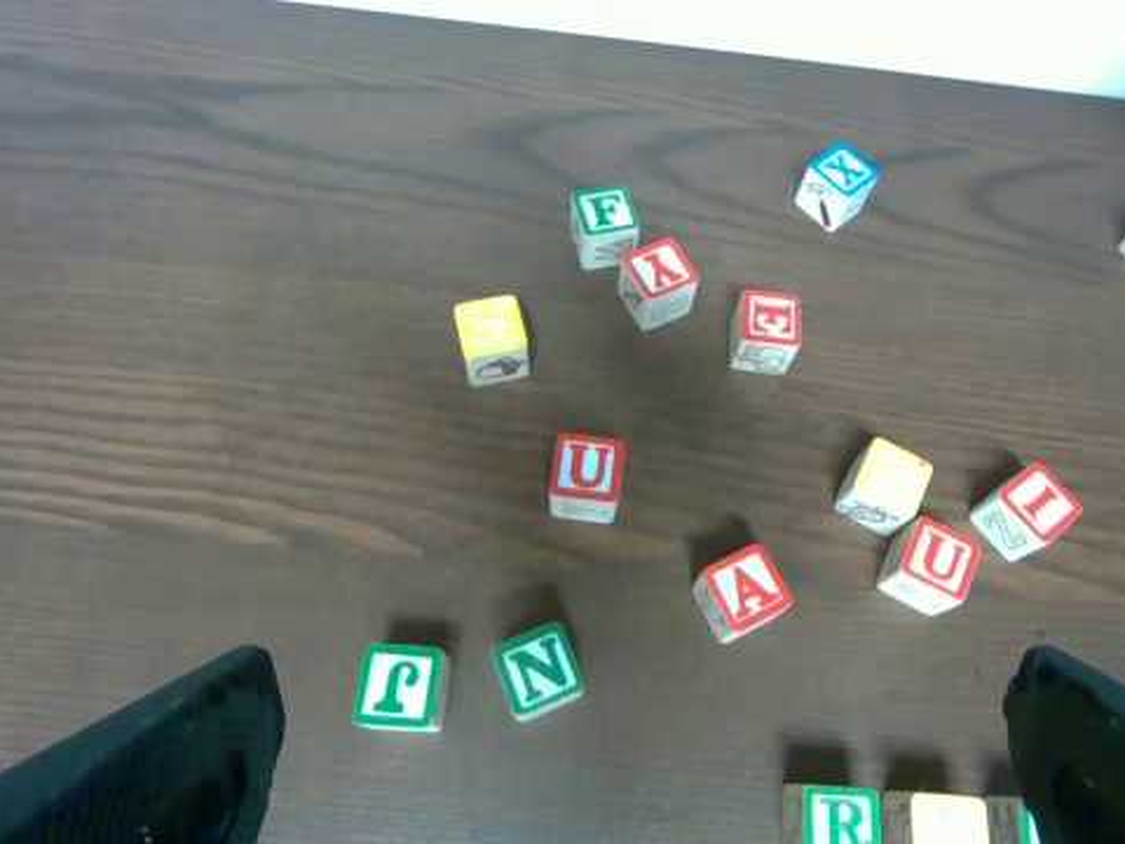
Q: closer to camera: the block at (739, 587) or the baseball-face cube at (662, 280)?
(a) the block
(b) the baseball-face cube
A: a
Q: Does the baseball-face cube at (662, 280) surpass 10 centimeters in width?
(a) No
(b) Yes
A: a
Q: Please work out how wide the block at (739, 587) is.
(a) 3 centimeters
(b) 16 centimeters
(c) 8 centimeters
(d) 2 centimeters
A: a
